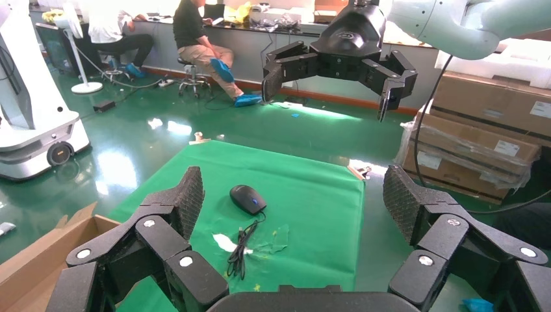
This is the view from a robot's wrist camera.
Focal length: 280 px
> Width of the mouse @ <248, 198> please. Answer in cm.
6.4 cm
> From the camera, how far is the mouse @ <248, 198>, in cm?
74.1 cm
